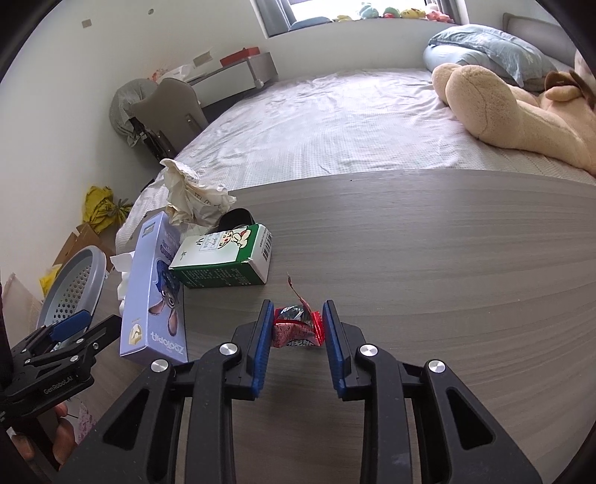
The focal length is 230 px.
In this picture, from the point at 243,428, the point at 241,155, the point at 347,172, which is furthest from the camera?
the point at 241,155

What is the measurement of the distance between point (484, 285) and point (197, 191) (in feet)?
0.767

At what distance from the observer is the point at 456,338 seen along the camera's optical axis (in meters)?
0.102

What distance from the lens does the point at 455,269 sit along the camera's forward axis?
0.129 metres

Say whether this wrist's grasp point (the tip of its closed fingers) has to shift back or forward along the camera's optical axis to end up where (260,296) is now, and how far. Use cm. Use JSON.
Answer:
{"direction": "forward", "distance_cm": 3.3}

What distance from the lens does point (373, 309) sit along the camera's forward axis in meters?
0.132

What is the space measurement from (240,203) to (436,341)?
0.226 metres

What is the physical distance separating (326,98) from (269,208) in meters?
0.766

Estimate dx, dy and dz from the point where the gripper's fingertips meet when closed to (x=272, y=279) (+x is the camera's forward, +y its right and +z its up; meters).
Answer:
(0.039, -0.020, 0.014)

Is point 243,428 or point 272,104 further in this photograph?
point 272,104

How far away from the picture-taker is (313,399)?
4.24 inches

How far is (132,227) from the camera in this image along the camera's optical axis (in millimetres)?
524

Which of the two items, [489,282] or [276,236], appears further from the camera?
[276,236]

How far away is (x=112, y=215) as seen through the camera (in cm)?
105.3

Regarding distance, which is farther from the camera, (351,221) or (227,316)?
(351,221)

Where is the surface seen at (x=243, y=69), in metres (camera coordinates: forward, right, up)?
(0.968, -0.312, 1.015)

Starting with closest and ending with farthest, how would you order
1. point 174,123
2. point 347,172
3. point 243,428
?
1. point 243,428
2. point 347,172
3. point 174,123

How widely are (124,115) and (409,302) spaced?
1.655 metres

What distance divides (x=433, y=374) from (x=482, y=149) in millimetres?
524

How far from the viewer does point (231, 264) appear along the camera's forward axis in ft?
0.495

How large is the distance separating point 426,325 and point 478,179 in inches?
6.55

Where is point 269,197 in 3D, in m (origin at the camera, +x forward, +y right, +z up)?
(0.236, -0.031, 0.055)

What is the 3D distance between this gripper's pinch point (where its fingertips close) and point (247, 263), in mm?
47

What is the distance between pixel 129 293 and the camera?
0.141m

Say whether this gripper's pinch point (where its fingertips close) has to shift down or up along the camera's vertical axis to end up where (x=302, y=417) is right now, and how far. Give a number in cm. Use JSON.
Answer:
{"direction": "down", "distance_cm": 5.7}

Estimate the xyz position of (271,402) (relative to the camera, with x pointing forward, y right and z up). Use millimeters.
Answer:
(112, -16, -90)

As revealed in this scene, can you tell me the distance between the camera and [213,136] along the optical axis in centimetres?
81.1
